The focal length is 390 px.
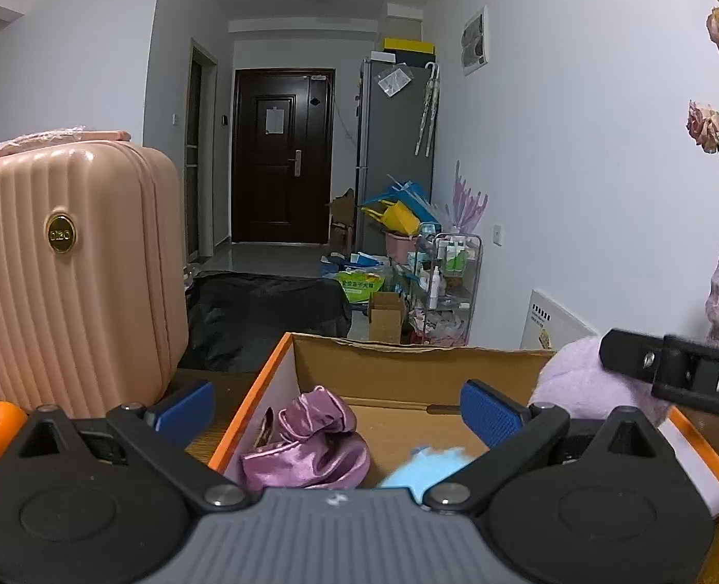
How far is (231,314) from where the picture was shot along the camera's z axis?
1.07m

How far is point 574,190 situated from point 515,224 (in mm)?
436

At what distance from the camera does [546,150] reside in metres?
1.22

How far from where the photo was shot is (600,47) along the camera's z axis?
2.632 ft

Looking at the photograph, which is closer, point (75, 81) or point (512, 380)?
point (512, 380)

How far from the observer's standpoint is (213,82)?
129.90 inches

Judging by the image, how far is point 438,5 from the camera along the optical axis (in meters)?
2.34

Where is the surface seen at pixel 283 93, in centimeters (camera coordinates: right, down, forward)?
(-86.9, -233.0, 404.5)

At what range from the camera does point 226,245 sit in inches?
172.64

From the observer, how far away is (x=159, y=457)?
68 millimetres

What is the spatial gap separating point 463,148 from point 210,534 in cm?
231.5

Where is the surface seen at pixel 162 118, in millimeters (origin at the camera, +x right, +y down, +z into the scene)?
(-1402, -1248, 2309)

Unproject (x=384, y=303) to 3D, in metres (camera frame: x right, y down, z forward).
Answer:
(0.139, 0.065, 2.140)

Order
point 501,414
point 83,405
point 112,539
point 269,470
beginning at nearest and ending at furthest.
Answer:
point 112,539
point 501,414
point 269,470
point 83,405

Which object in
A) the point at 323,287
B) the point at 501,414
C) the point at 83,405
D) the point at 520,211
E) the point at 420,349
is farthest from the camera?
the point at 520,211

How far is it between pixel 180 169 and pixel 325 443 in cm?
323.8

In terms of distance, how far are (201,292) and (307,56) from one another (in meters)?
3.94

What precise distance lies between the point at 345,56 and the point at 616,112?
3.95m

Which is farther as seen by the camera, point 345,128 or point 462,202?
point 345,128

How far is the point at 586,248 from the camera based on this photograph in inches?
40.11

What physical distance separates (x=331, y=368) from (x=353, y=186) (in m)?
4.35

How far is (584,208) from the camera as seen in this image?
1024mm

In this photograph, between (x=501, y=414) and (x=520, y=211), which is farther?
(x=520, y=211)
